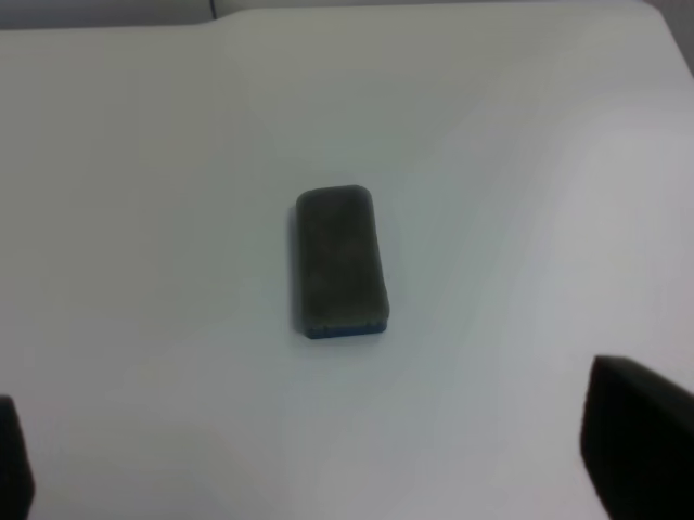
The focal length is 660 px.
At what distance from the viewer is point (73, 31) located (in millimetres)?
608

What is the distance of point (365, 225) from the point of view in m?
0.46

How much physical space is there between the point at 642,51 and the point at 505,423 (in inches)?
15.24

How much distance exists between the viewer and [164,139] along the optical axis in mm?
534

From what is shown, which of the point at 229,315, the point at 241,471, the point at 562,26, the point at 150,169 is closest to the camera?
the point at 241,471

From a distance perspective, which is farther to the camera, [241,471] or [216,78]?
[216,78]

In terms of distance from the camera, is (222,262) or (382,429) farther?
(222,262)

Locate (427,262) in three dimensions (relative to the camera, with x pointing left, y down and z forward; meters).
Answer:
(-0.052, -0.008, 0.468)

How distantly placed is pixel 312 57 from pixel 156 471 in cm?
37.7

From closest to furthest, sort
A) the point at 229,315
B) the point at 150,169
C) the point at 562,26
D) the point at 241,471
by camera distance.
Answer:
the point at 241,471
the point at 229,315
the point at 150,169
the point at 562,26

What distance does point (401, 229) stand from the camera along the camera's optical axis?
19.09 inches

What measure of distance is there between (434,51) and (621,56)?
16.5cm

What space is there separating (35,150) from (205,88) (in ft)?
0.47

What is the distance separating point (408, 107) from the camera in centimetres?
55.6

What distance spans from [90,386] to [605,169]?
0.40 meters

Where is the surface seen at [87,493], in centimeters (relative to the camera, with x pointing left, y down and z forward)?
(14.9, 12.3, 37.6)

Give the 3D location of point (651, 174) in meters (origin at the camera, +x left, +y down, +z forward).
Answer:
(-0.228, -0.076, 0.515)

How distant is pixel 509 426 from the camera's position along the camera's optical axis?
1.309 ft

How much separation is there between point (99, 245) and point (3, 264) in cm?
6.4

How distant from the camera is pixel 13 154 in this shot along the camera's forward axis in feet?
1.71

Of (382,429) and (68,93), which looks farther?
(68,93)

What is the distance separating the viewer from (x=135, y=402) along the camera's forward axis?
0.41 meters

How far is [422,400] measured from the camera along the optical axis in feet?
1.34
